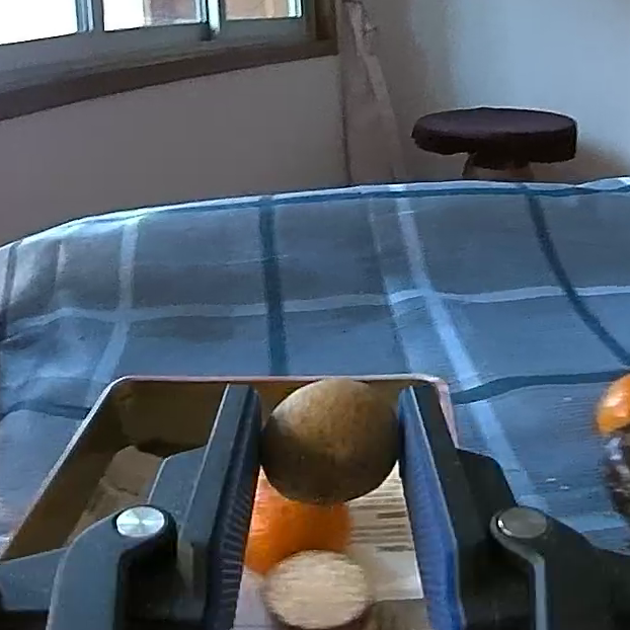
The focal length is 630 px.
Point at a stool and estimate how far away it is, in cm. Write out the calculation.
Position in the image: (499, 141)
Edges: (413, 140), (576, 147)
Apparent size = sqrt((576 - 413)^2 + (147 - 140)^2) = 163 px
Actual size ≈ 59.0 cm
Distance from the camera = focal length * actual size / apparent size = 630 * 59.0 / 163 = 228.0 cm
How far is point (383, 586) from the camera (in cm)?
20.2
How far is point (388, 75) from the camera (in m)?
2.733
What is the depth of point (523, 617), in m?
0.065
